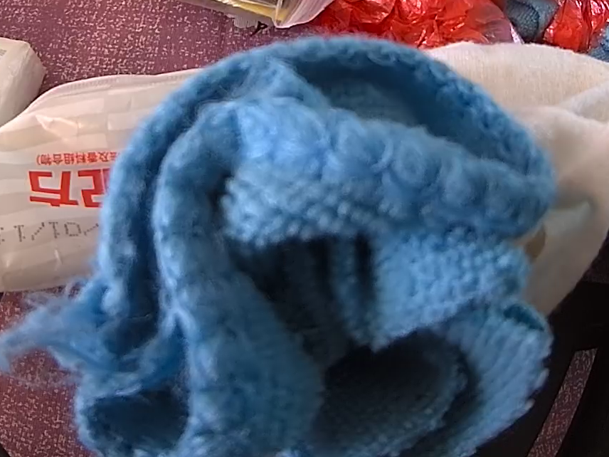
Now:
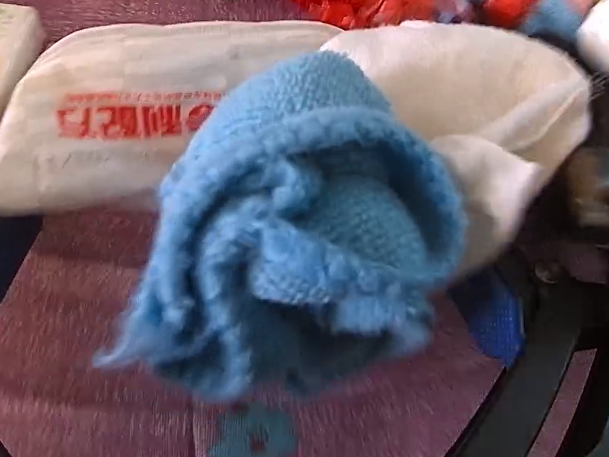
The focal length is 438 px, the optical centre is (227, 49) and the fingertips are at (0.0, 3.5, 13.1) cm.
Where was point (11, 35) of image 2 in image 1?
[1, 73]
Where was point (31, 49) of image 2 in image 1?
[25, 87]
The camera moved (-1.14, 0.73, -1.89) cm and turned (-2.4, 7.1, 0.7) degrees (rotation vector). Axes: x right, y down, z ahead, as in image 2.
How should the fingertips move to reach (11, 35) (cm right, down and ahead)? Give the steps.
Match in image 1: (1, 73)
Lens distortion: noticeable, but triangulation still works here
With the camera's turn undone = (1, 73) rotated by (2.4, -7.1, -0.7) degrees = (-72, 59)
Shift in x = -72 − 11 = -83 px
Pixels from centre = -72 − 227 = -299 px
Depth = (focal length × move right − pixels from centre × move ahead) / shift = (438 × (-1.14) − (-299) × (-1.89)) / (-83) = (-499.32 − 565.11) / (-83) = -1064.43 / (-83) = 12.8 cm
Right of the camera ≈ -6.9 cm
Down from the camera ≈ -0.4 cm
From the fingertips = (right, down, depth) − fingertips = (-6.9, -0.4, 12.8) − (0.0, 3.5, 13.1) = (-6.9, -3.9, -0.3) cm
Would closing now pinch that exact spot? no
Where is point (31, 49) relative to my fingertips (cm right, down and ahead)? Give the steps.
Match in image 1: (25, 87)
Lens distortion: noticeable, but triangulation still works here
With the camera's turn undone = (25, 87) rotated by (2.4, -7.1, -0.7) degrees = (-44, 73)
Shift in x = -44 − 31 = -75 px
Pixels from centre = -44 − 227 = -271 px
Depth = (focal length × move right − pixels from centre × move ahead) / shift = (438 × (-1.14) − (-271) × (-1.89)) / (-75) = (-499.32 − 512.19) / (-75) = -1011.51 / (-75) = 13.5 cm
Right of the camera ≈ -6.5 cm
Down from the camera ≈ 0.0 cm
From the fingertips = (right, down, depth) − fingertips = (-6.5, 0.0, 13.5) − (0.0, 3.5, 13.1) = (-6.5, -3.5, 0.4) cm
Would closing now pinch that exact spot? no
